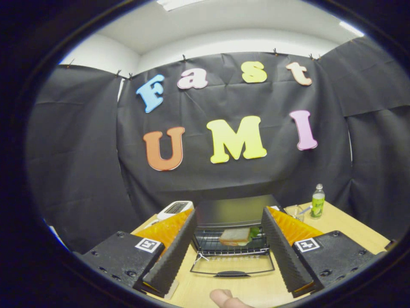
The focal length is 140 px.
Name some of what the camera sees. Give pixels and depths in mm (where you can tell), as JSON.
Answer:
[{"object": "green-labelled bottle", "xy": [317, 201], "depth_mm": 386}, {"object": "toaster oven", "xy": [233, 224], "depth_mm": 318}, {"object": "clear glass", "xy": [297, 212]}, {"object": "white gadget", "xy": [174, 209], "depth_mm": 549}, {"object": "wire rack", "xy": [229, 250]}]

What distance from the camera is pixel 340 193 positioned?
58.0 centimetres

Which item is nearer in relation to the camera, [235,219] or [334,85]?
[235,219]

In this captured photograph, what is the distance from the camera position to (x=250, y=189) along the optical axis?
705mm

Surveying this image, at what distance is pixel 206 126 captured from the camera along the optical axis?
0.809 m

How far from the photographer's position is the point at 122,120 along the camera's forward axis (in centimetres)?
92.2

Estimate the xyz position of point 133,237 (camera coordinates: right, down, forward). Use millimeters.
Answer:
(-53, 62, 69)

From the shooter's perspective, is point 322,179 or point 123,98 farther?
point 123,98

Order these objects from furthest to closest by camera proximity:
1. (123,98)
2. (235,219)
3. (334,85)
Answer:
(123,98)
(334,85)
(235,219)

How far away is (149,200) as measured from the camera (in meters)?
0.855

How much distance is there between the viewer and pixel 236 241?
0.998 feet

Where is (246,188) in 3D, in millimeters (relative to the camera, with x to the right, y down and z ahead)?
(223, 214, 709)

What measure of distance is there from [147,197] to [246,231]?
745 millimetres

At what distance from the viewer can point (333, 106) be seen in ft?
2.032

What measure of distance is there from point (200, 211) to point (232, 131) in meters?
0.527

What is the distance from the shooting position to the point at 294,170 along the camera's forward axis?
0.667 metres

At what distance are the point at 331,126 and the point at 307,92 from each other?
0.313 metres

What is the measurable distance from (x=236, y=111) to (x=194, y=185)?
21.63 inches
